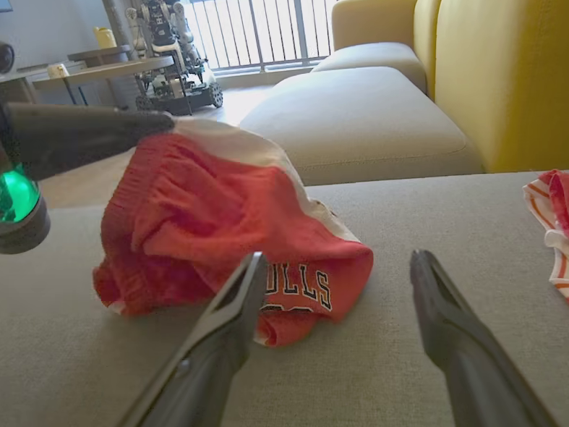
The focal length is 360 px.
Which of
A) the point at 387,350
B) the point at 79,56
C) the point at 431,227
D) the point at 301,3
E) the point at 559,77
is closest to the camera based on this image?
the point at 387,350

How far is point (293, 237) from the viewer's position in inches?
9.30

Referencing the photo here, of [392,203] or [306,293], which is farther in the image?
[392,203]

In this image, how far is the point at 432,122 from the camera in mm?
746

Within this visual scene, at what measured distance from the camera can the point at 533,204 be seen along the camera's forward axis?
1.041 feet

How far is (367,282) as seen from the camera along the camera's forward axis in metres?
0.268

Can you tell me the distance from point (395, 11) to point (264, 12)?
1836 mm

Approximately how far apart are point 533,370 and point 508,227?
151 millimetres

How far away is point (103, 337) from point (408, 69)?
5.855ft

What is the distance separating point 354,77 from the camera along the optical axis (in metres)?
1.325

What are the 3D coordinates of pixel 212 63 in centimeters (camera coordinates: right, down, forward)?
(-80.9, -172.7, 433.6)

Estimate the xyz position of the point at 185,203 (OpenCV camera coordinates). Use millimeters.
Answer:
(-64, -6, 246)

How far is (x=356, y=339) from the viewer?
226 millimetres

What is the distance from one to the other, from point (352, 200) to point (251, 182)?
0.585 ft

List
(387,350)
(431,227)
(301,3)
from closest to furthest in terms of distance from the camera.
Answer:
(387,350) → (431,227) → (301,3)

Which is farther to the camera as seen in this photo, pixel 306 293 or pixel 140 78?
pixel 140 78

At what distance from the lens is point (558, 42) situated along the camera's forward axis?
47.5 centimetres

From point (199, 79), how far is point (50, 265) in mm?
3063

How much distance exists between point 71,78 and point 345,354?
7.774ft

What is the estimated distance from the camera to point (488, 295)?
0.763ft

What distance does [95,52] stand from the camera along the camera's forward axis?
9.606ft

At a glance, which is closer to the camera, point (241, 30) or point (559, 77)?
point (559, 77)

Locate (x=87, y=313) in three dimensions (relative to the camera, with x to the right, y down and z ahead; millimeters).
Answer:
(-160, 82, 308)
